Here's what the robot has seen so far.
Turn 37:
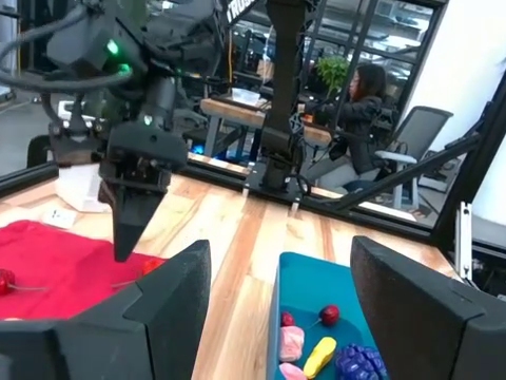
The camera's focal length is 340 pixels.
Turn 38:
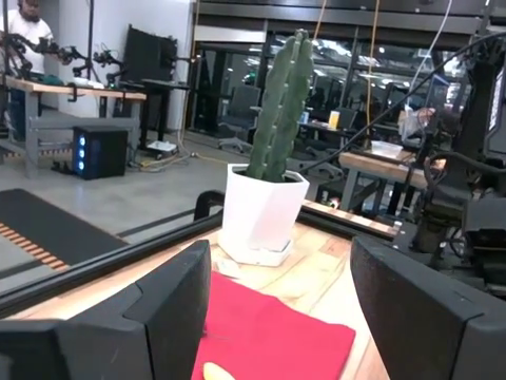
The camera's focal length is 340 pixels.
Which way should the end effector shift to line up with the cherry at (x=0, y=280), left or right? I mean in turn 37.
left

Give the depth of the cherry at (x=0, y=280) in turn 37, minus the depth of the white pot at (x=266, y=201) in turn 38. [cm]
-20.1 cm

